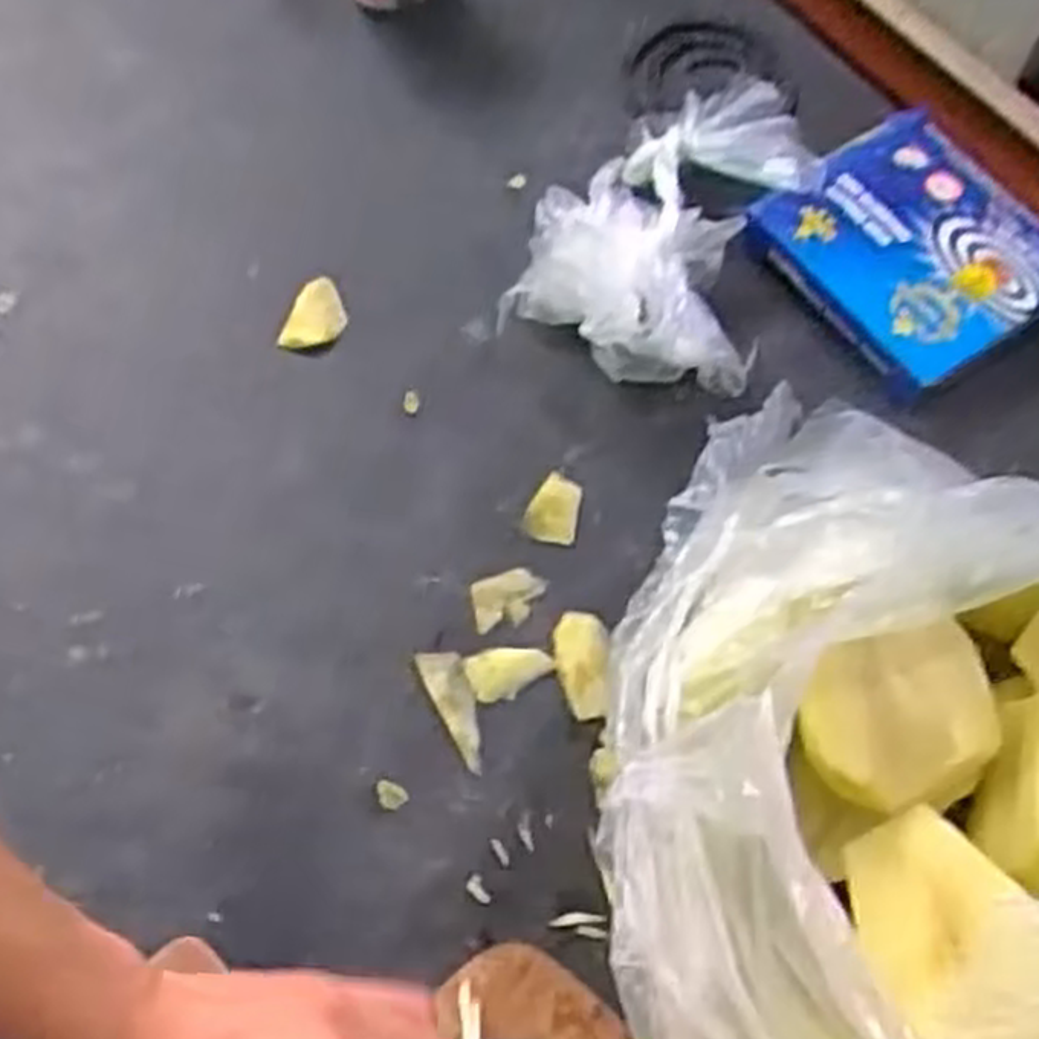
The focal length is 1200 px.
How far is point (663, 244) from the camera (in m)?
0.682
